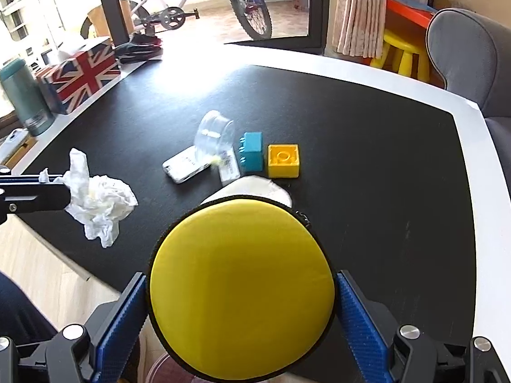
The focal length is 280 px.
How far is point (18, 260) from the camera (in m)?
0.784
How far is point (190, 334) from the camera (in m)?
0.091
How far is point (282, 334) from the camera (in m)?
0.090
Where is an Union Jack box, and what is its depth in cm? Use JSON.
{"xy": [67, 83], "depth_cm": 42.6}
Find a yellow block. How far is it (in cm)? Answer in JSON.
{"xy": [283, 157], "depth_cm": 29.4}
